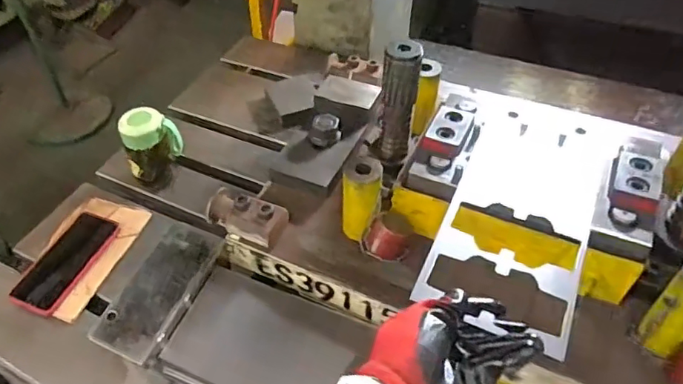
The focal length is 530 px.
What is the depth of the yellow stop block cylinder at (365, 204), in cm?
56.8
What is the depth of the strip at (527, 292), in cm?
50.3
